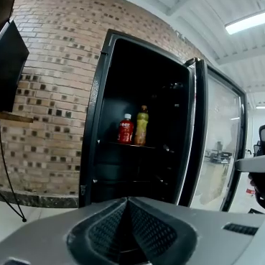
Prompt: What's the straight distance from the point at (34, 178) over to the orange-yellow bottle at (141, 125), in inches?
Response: roughly 37.5 inches

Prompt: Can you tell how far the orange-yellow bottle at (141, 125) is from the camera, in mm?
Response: roughly 571 millimetres

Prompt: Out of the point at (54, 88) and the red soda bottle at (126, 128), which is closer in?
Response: the red soda bottle at (126, 128)

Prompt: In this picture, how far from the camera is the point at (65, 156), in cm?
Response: roughly 77.0 centimetres

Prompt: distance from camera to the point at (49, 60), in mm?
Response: roughly 678 millimetres

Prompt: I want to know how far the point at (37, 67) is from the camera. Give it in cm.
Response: roughly 64.0 centimetres

